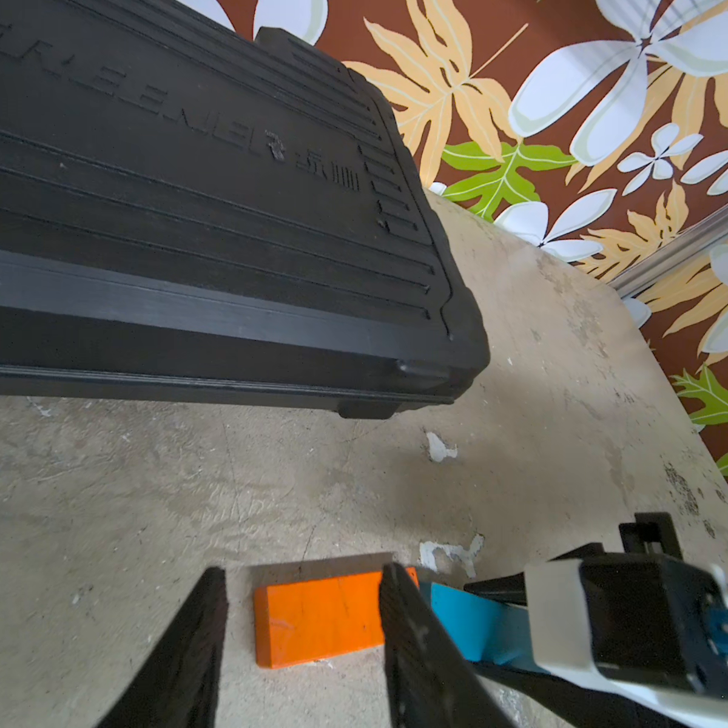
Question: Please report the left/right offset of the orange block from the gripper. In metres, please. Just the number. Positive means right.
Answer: +0.004

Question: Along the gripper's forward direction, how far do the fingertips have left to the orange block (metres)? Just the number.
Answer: 0.051

